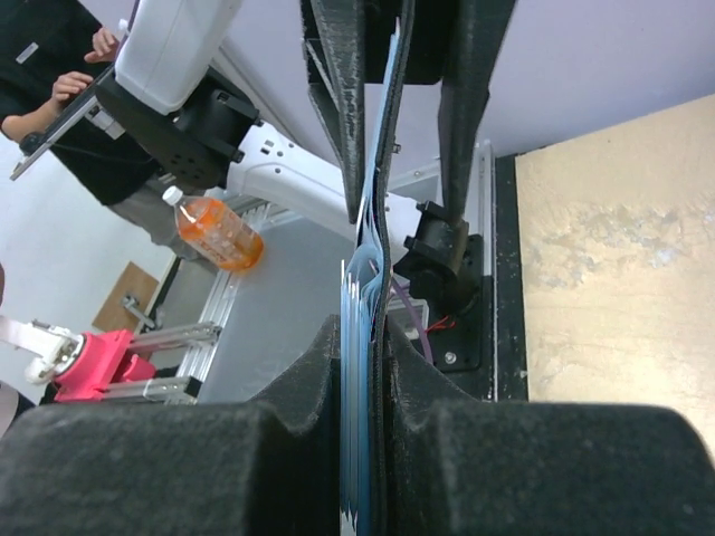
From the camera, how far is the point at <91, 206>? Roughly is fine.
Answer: 250 cm.
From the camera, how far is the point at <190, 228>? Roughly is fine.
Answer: 78 cm.
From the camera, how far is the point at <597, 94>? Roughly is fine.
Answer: 60 cm.
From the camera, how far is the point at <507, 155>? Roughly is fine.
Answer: 69 cm.
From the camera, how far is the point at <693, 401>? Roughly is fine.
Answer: 38 cm.
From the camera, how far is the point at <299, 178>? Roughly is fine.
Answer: 43 cm.
